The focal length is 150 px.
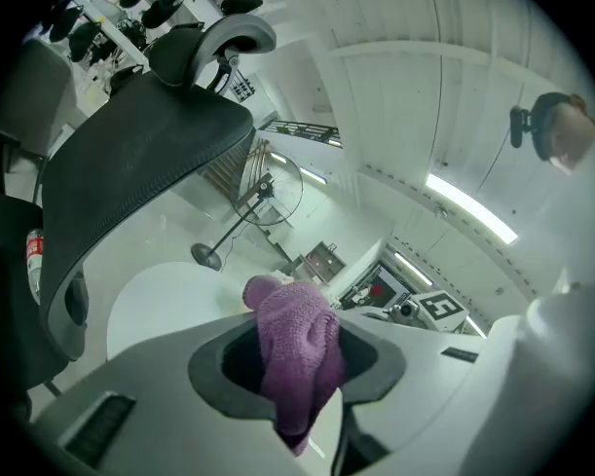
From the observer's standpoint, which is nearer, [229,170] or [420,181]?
[420,181]

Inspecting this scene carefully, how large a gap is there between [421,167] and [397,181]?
0.560m

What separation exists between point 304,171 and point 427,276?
13.880 feet

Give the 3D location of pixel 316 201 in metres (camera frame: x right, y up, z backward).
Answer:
(0.531, 1.059, -4.126)

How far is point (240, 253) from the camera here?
2311 mm

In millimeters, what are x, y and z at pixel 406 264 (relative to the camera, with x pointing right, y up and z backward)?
(2573, -625, -3016)

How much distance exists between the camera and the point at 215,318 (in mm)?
304

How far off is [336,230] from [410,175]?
2024 mm

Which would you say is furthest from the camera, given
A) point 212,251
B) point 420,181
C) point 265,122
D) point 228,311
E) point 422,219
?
point 265,122

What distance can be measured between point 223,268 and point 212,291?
150.7cm

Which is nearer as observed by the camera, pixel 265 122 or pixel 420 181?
pixel 420 181

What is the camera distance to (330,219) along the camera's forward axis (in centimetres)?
372.5

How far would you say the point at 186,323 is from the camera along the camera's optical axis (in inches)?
9.08

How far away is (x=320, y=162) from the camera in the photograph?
379.4cm

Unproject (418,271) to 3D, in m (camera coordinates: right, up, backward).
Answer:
(2.728, -0.753, -2.771)

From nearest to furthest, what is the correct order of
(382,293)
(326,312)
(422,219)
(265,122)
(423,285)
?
1. (326,312)
2. (422,219)
3. (423,285)
4. (382,293)
5. (265,122)

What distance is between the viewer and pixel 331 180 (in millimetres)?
4155

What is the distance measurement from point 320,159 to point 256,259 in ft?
10.141

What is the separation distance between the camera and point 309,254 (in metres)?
3.544

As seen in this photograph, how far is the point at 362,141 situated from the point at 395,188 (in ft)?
3.168

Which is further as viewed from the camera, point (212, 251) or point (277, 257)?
point (277, 257)

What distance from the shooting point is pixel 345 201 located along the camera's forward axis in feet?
12.401

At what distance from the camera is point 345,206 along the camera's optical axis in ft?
12.198
